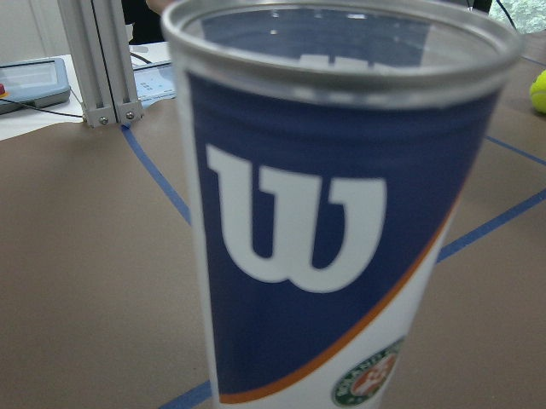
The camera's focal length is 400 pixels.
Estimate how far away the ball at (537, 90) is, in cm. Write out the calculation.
Physical size ~ 4.9 cm
Endpoints: (537, 77), (537, 111)
Size in pixels = 111 - 77 = 34 px
Depth = focal length * physical size / size in pixels = 400 * 4.9 / 34 = 57.6 cm
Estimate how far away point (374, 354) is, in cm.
11.3
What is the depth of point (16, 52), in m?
1.982
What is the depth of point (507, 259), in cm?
33.4
